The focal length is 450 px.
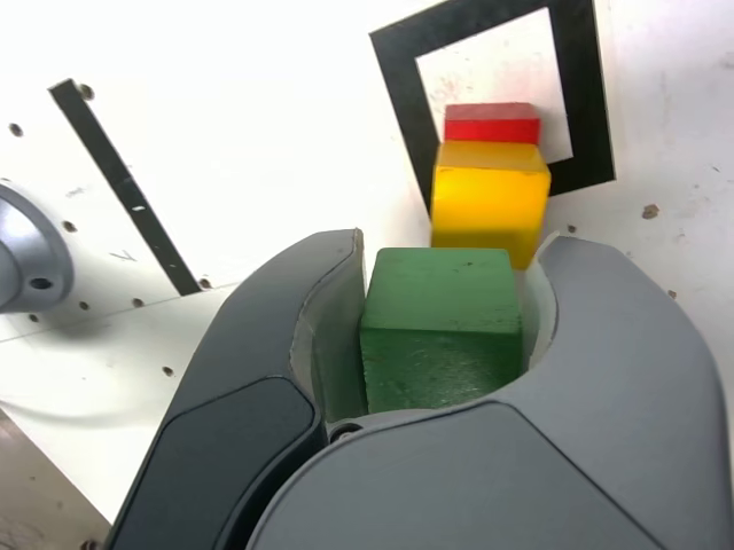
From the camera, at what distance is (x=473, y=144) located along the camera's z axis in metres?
0.18

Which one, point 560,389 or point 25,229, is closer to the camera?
point 560,389

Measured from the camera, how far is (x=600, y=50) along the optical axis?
20.0cm

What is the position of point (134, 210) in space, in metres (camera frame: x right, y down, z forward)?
(-0.150, -0.043, 0.293)

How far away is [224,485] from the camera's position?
0.199 ft

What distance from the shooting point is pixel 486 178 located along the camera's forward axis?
159mm

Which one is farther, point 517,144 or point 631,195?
point 631,195

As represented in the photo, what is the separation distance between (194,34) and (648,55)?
0.22 m

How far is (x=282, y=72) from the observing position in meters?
0.23

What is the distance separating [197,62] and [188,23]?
0.060ft

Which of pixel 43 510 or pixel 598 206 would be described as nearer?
pixel 598 206

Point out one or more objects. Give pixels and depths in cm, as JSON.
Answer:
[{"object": "green cube", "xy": [438, 327], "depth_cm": 10.5}, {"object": "yellow cube", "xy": [490, 202], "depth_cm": 16.2}, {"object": "red cube", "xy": [492, 123], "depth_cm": 18.6}]

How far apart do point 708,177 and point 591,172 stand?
2.12 inches

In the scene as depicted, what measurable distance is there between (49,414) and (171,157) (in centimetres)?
32.6

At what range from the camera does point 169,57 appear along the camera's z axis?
239mm

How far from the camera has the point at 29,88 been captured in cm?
26.4

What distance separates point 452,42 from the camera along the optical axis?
8.27 inches

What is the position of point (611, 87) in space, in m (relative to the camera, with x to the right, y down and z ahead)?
(0.116, -0.088, 0.206)
